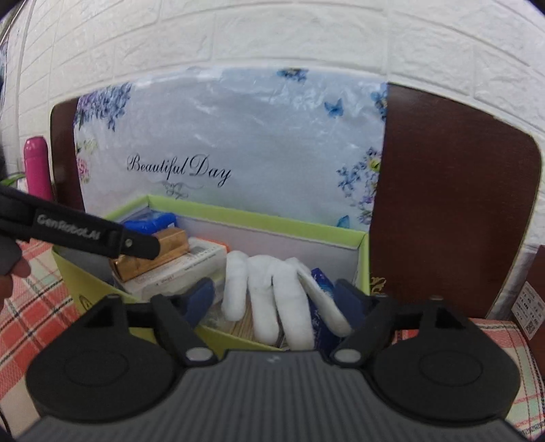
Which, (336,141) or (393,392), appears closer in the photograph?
(393,392)

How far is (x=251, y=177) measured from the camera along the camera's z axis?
26.9 centimetres

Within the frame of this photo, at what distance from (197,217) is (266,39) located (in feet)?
0.73

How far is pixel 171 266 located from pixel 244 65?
226 millimetres

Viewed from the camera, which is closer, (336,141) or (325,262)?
(336,141)

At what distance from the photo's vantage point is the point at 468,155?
0.19 m

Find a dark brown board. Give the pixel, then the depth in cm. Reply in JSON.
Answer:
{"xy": [449, 204], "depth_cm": 21.3}

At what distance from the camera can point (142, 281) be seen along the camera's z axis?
0.18 m

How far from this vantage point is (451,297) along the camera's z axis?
24.3cm

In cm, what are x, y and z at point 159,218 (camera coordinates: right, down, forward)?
(-13.3, -0.2, 27.8)

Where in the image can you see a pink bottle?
(37, 163)

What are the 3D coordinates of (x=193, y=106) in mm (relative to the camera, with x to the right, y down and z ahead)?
(-90, -130, 258)

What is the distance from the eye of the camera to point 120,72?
11.62 inches

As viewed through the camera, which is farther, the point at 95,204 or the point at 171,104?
the point at 95,204

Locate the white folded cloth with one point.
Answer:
[272,292]

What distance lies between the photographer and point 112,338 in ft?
0.18

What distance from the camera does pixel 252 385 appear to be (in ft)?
0.15

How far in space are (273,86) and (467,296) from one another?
0.33 metres

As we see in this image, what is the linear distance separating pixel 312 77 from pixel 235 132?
0.324 feet

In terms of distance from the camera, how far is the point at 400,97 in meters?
0.20
